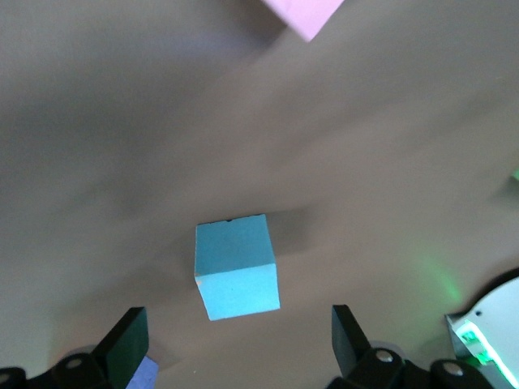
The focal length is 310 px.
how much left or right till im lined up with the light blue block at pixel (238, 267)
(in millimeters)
Left: 6 millimeters
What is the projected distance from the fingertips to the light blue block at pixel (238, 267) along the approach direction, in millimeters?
71 millimeters
